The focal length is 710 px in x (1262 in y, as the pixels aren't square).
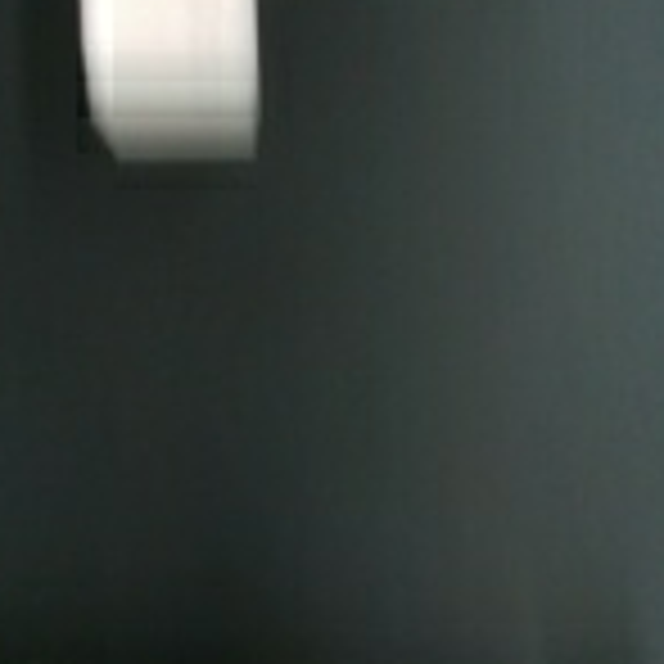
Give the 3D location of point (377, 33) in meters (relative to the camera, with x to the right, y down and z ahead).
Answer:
(0.010, -0.038, 0.161)

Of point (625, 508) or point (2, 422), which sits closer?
point (2, 422)

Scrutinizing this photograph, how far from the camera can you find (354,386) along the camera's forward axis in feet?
0.536

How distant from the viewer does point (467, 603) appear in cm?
16.9

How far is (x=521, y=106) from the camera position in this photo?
0.167m

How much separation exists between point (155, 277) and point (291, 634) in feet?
0.181

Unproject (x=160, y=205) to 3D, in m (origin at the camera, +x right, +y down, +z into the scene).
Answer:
(-0.038, -0.016, 0.156)

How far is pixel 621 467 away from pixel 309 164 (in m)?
0.084

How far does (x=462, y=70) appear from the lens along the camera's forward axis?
0.164 metres

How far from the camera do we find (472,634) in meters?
0.169

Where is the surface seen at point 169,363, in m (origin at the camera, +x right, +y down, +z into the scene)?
(-0.036, 0.004, 0.157)

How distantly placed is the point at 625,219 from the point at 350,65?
0.223ft

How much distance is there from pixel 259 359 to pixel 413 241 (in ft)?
0.125

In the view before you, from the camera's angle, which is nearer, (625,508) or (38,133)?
(38,133)

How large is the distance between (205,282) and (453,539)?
0.067 metres

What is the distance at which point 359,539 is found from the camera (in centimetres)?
16.5

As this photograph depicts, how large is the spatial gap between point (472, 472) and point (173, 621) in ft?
0.234

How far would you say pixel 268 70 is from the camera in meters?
0.158

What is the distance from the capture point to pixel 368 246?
16.3cm

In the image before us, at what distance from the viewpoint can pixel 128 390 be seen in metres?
0.156
